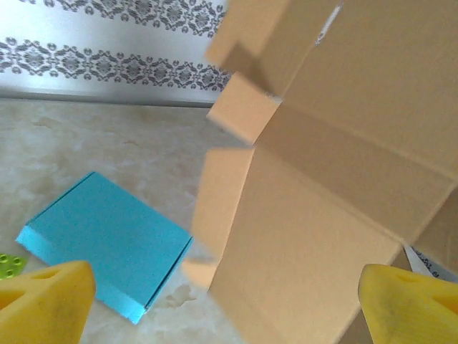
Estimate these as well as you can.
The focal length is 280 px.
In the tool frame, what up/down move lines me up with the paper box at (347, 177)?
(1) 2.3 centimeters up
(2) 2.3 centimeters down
(2)
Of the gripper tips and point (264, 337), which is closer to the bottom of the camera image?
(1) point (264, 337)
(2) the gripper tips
(1)
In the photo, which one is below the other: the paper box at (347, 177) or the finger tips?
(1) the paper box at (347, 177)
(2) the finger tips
(2)
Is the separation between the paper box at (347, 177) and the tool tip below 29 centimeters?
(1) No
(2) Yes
(2)
